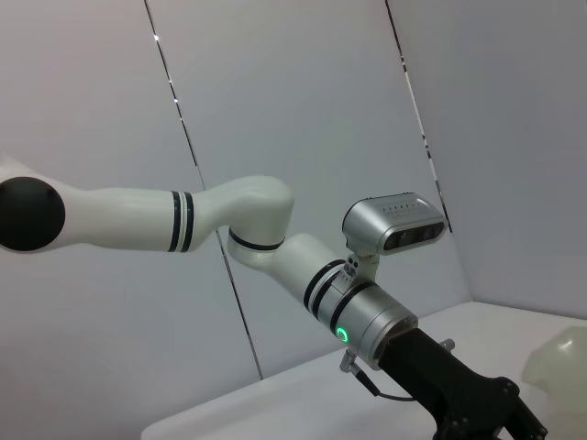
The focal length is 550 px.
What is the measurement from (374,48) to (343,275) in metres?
0.58

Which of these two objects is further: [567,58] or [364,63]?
[364,63]

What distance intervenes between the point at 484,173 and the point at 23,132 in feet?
2.32

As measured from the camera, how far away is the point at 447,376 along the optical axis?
1.470 feet

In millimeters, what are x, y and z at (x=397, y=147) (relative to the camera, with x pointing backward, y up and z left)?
(-995, 133, -175)

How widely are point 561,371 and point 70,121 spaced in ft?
2.44

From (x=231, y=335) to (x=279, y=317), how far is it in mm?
86

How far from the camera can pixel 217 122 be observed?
91.4 cm

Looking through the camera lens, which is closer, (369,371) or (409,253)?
(369,371)

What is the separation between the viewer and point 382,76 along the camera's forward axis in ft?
3.23

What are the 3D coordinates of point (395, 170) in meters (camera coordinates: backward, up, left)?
(-0.996, 0.092, -0.172)

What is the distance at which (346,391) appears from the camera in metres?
0.76

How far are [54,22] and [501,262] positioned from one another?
79.3 centimetres

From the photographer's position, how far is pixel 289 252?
22.62 inches

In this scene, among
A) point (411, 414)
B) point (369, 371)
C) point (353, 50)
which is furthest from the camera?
point (353, 50)

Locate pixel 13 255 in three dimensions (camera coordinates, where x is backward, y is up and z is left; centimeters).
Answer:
(-83.3, -5.1, 42.5)

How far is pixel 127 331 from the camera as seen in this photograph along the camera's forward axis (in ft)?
2.87

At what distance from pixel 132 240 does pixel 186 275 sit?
0.39m

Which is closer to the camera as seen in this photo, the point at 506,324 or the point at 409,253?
the point at 506,324

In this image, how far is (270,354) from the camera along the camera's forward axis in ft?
3.10

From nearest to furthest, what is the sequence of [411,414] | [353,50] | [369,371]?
[411,414]
[369,371]
[353,50]

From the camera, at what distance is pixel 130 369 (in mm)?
877

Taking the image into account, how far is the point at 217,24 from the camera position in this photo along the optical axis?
0.91m
